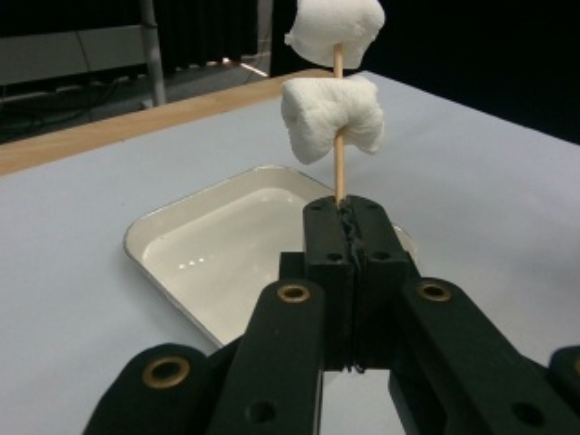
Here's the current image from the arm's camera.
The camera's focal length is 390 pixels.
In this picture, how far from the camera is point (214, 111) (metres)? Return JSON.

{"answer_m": 0.490}

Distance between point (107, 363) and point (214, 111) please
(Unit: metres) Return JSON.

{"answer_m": 0.354}

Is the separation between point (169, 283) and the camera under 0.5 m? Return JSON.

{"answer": true}

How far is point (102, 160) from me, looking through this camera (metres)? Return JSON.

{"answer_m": 0.353}

